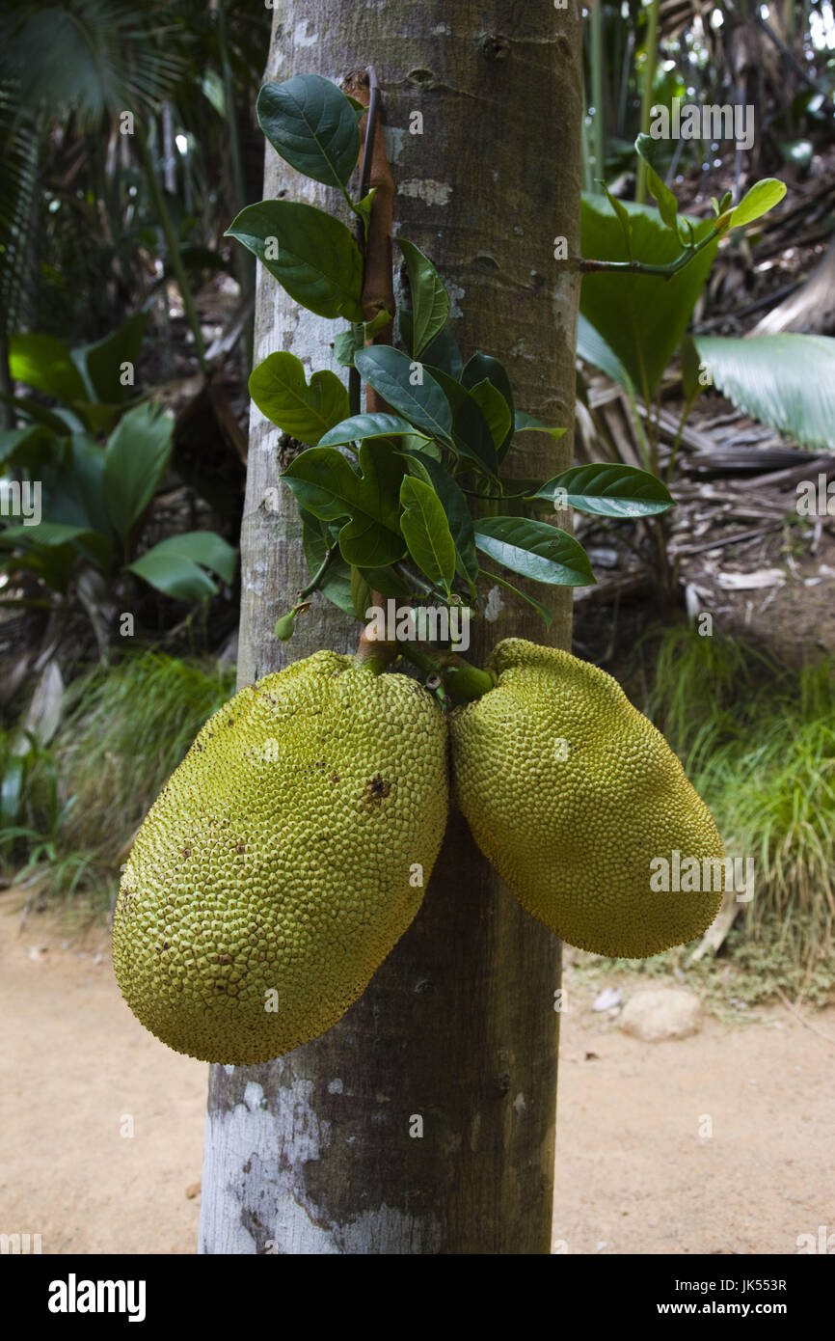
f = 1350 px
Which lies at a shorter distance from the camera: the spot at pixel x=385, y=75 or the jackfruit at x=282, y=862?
jackfruit at x=282, y=862
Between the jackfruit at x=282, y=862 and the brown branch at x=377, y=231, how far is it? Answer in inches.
21.6
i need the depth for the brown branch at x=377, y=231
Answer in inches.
46.0
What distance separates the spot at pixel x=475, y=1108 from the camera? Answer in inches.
49.6
